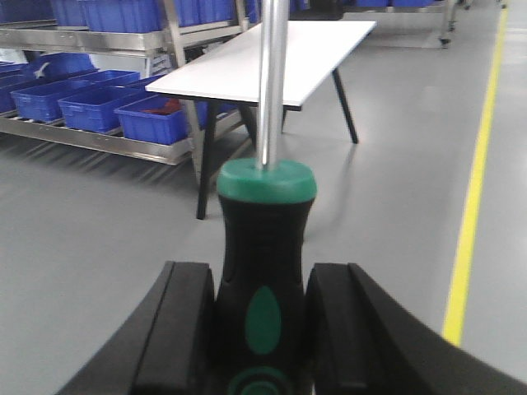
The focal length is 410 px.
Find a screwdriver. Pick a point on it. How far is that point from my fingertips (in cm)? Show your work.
Where the fingertips would meet: at (264, 286), depth ~ 12.0 cm
Screwdriver: at (268, 192), depth ~ 9.9 cm
Ahead = object depth - fingertip depth = 9.9 - 12.0 = -2.1 cm
Right of the fingertips ~ 0.1 cm
Down from the fingertips ~ -2.8 cm
Straight-line distance = sqrt(ahead**2 + right**2 + down**2) = sqrt((-2.1)**2 + 0.1**2 + (-2.8)**2) = 3.5 cm
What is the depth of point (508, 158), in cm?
225.4
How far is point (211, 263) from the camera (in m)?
1.744
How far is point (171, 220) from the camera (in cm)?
204.3
